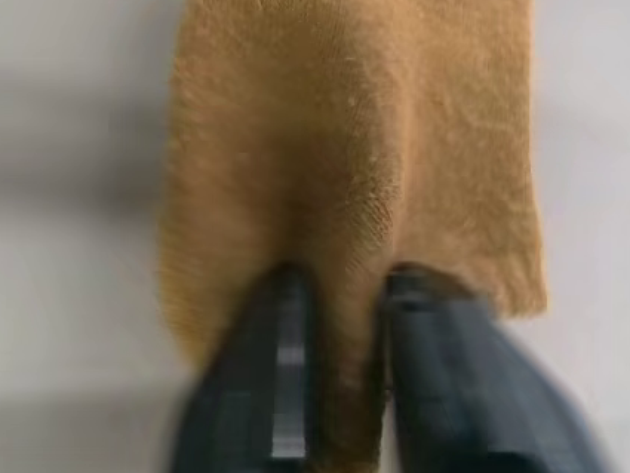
So how far away from us is the fabric at <357, 63> in this picture?
A) 0.096 m B) 0.023 m C) 0.047 m D) 0.194 m
=> A) 0.096 m
Could you check if the spot at pixel <214, 14> is closer to the camera than 0.19 m?
A) Yes B) No
=> A) Yes
Does the spot at pixel <54, 79> lie beyond 0.063 m of the camera?
A) Yes B) No
=> A) Yes
Please compute the straight-line distance between the spot at pixel <343, 36> and the fabric at <357, 63>. (in metres)
=> 0.005 m
Tell me the distance from the camera to the spot at pixel <353, 472>.
A) 0.141 m B) 0.086 m C) 0.052 m
=> B) 0.086 m
